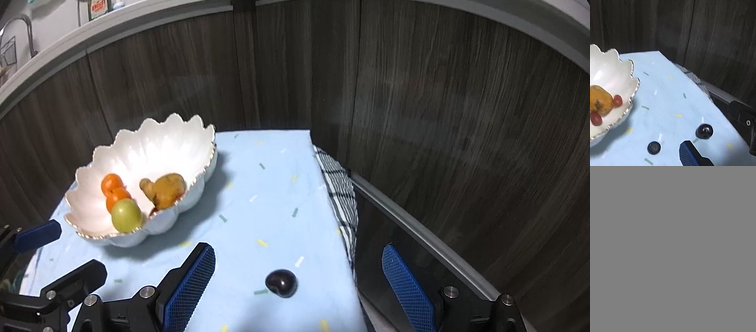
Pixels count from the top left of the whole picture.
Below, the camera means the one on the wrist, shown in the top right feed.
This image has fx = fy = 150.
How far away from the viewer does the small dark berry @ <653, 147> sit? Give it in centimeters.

21.8

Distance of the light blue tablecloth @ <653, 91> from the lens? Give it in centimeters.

33.2

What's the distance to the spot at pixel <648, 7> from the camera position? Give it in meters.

0.446

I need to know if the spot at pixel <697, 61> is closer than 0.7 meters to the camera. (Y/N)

Y.

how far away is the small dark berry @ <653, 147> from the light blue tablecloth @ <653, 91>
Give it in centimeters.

14.0

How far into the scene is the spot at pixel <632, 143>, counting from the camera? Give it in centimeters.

22.5

